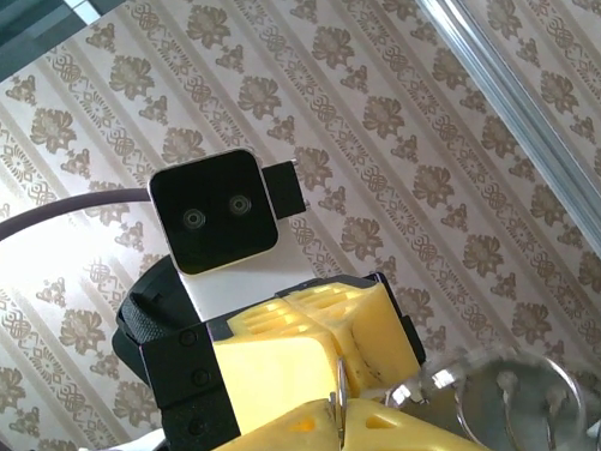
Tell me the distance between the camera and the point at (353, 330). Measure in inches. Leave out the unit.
4.1
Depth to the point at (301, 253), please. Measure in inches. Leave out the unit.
7.5
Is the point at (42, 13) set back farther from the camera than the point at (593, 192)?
yes
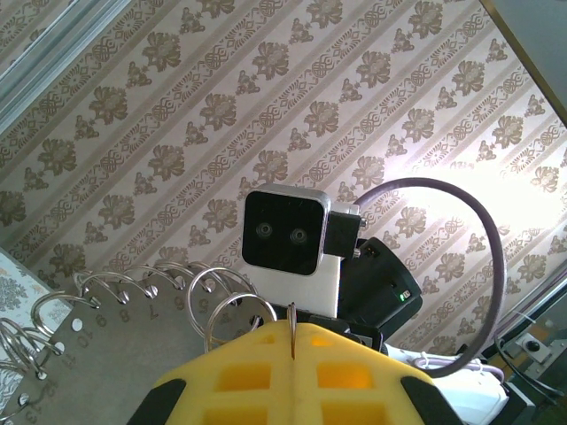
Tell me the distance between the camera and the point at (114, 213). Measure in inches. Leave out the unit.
25.7
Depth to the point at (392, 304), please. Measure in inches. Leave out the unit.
9.6
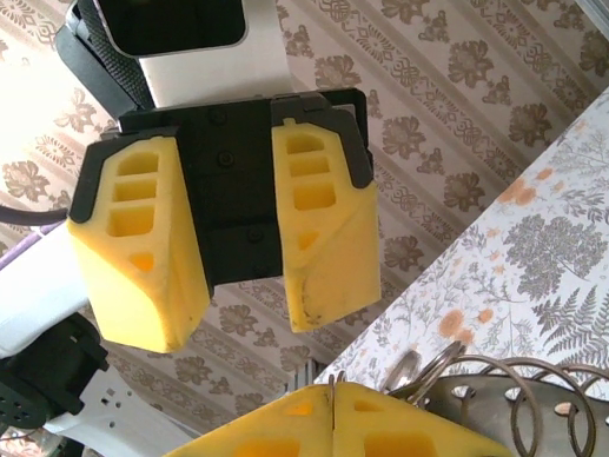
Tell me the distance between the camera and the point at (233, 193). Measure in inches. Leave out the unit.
6.6
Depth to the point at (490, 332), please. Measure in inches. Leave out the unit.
20.2
